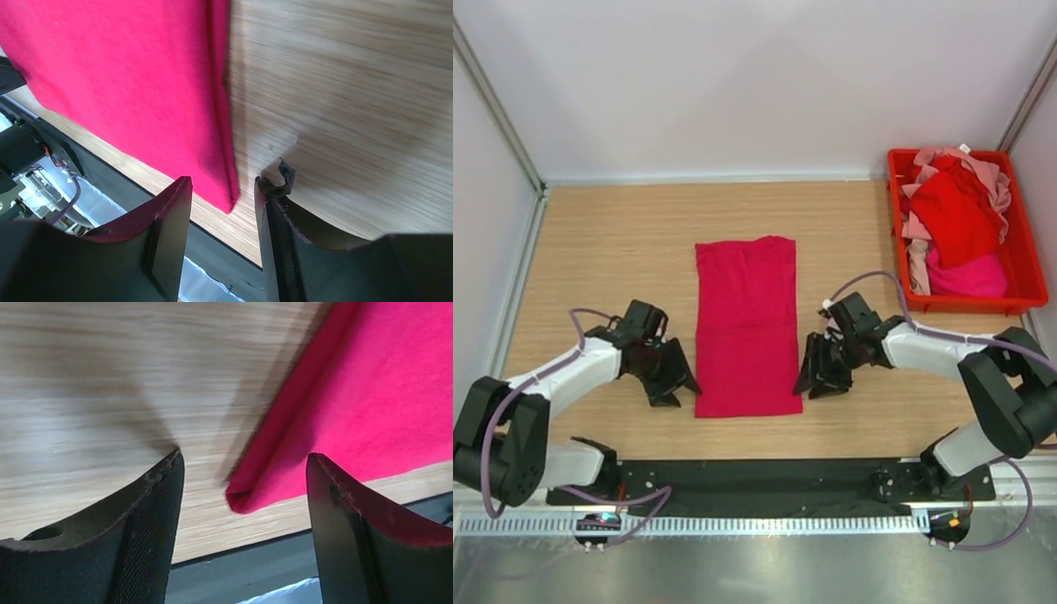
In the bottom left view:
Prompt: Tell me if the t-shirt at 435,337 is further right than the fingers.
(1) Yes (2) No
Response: 1

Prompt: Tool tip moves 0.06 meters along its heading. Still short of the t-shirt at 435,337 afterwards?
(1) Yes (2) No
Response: 2

